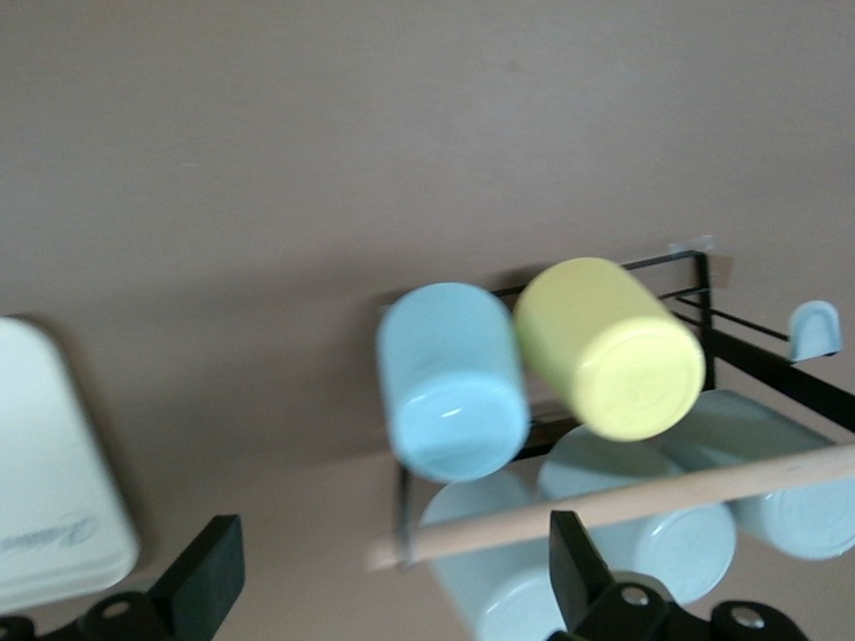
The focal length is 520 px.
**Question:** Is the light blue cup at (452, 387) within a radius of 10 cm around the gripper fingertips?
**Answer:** Yes

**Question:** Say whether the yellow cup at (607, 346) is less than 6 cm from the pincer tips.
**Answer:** No

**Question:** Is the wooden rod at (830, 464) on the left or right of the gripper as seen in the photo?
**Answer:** right

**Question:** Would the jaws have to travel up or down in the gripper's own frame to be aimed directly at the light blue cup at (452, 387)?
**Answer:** up

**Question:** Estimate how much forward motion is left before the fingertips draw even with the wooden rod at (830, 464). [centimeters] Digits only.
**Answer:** 4.8

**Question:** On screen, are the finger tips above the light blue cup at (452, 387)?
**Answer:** No

